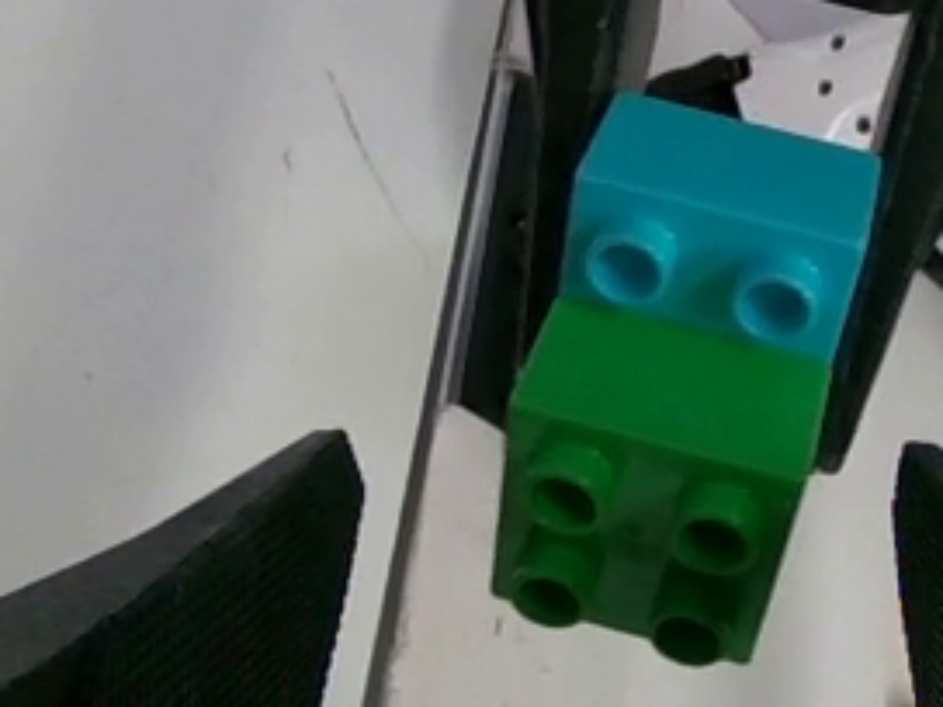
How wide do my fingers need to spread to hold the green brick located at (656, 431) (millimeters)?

around 30 millimeters

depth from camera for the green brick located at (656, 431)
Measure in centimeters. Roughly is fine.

around 13 centimeters

